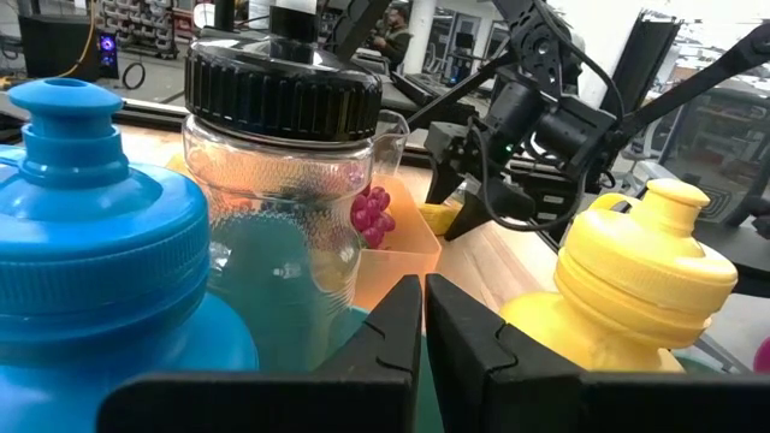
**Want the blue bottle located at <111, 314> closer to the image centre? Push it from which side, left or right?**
left

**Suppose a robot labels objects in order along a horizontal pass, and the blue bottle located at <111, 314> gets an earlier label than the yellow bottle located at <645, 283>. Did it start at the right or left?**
left

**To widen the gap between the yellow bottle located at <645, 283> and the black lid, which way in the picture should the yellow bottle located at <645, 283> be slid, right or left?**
right

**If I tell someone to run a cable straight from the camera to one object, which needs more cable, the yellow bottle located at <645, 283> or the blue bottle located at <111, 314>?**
the yellow bottle

